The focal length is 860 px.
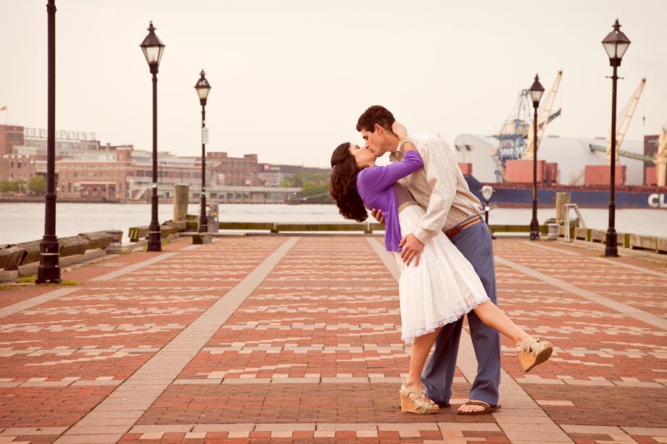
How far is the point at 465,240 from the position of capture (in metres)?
5.13

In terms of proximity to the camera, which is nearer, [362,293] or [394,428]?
[394,428]

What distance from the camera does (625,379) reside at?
6.25 meters

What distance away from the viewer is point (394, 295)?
38.1ft

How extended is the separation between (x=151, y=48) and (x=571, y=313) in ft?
46.3

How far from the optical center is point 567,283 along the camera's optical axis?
13.7 metres

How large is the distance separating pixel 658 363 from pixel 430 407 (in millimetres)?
2716

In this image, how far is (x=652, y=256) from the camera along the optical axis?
64.0 feet

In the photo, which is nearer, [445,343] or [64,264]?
[445,343]

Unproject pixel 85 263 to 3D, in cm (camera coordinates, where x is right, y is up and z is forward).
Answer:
(-499, -83, 1733)

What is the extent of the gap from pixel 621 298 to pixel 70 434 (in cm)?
871

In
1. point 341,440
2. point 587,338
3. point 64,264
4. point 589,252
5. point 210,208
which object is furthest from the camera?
point 210,208

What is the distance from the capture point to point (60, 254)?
16594 millimetres

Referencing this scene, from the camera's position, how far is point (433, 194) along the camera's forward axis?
16.0 feet

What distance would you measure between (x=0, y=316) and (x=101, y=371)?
11.8 feet

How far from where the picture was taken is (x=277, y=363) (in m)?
6.77

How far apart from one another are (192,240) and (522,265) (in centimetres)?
1185

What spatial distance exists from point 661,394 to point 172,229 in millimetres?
23143

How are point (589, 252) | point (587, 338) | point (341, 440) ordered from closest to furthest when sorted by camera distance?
1. point (341, 440)
2. point (587, 338)
3. point (589, 252)

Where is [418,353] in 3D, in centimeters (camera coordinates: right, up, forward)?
(51, -79, 517)

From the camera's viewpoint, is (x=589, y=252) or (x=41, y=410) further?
(x=589, y=252)

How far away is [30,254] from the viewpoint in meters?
14.3

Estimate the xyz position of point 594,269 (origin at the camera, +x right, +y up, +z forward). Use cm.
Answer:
(509, -92, 1680)
